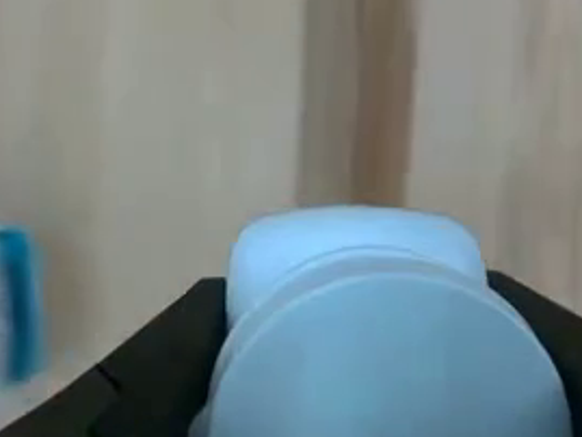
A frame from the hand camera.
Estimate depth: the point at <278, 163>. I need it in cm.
19.9 cm
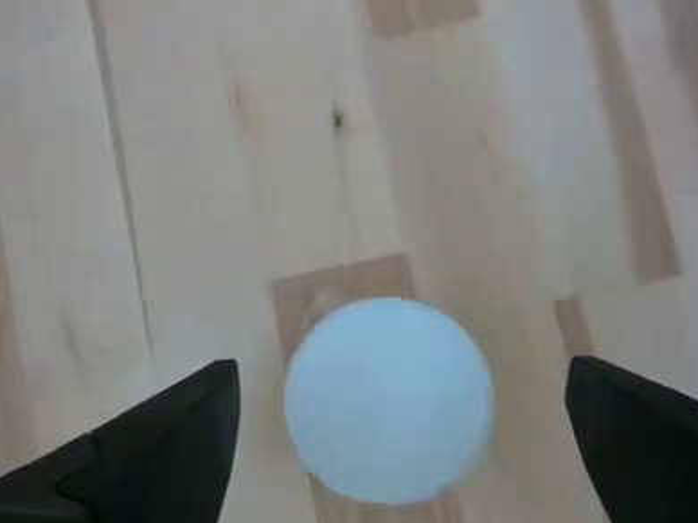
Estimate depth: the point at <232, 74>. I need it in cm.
20.6 cm
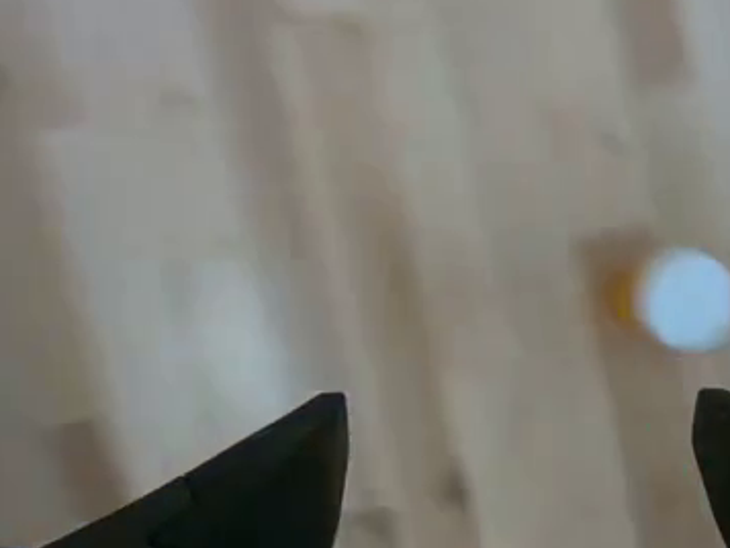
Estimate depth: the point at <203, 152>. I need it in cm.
36.8 cm
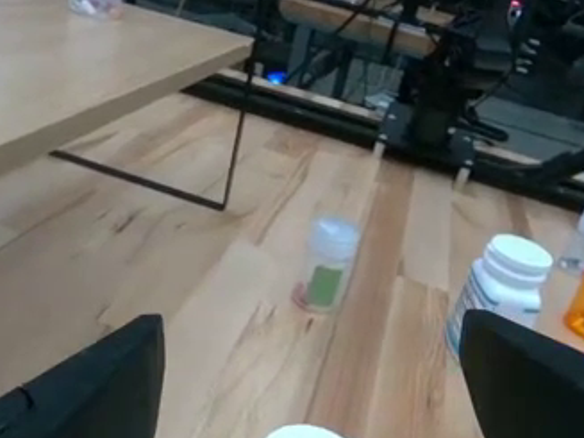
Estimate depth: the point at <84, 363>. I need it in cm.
8.0 cm
